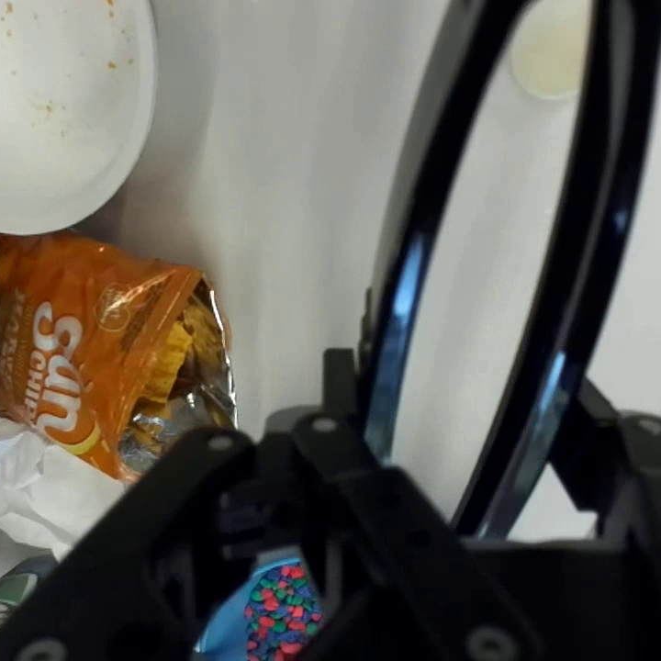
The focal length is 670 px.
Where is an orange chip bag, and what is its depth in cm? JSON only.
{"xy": [85, 301], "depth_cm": 28.1}
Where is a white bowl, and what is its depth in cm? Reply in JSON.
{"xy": [0, 85], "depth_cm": 33.3}
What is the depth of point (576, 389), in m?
0.14
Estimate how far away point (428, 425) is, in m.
0.34
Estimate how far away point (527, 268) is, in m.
0.30
